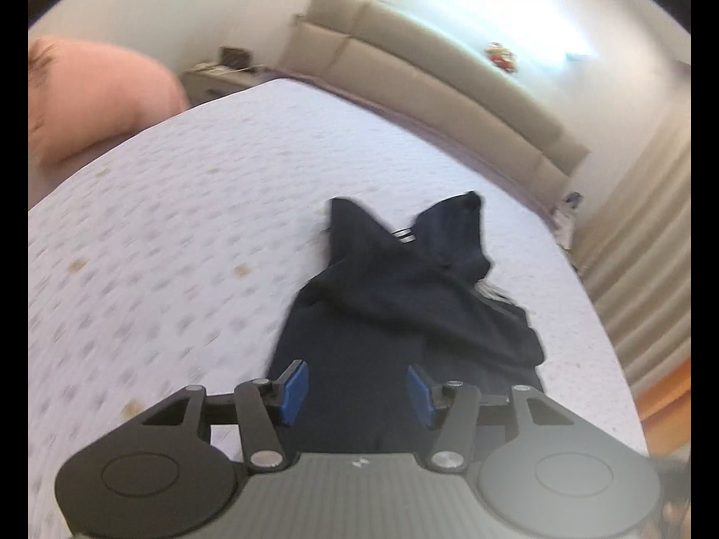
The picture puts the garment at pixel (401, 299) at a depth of 448 mm.
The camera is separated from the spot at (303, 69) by 1301 mm.
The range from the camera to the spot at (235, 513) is 44 mm.
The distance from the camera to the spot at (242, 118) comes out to 700 mm.
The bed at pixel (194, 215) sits 384 mm from the camera.
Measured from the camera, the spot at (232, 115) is 687 mm away.
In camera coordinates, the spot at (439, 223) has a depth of 696 mm.
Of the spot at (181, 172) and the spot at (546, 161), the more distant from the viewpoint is the spot at (546, 161).
